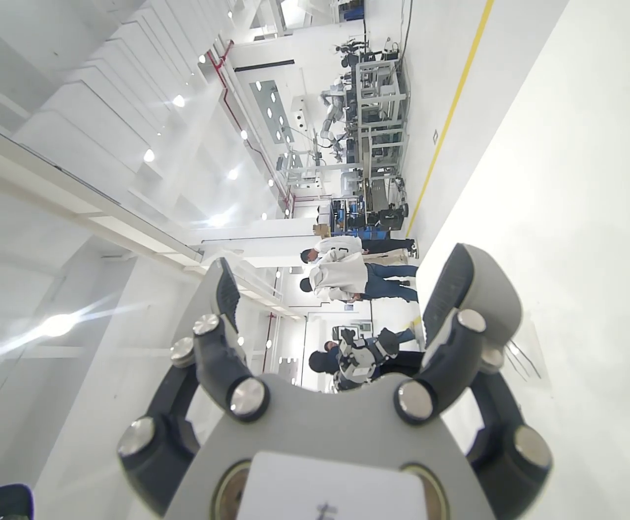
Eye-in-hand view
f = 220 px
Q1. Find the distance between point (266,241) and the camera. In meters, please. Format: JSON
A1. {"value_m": 6.76}

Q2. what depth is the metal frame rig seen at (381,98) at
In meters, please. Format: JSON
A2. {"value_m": 3.60}

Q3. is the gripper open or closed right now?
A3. the gripper is open, with a wide gap between its fingers.

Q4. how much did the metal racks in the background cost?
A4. can't tell from a photo

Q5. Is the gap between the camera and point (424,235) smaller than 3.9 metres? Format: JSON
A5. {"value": true}

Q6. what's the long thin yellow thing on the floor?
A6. it's a yellow line marked on the floor.

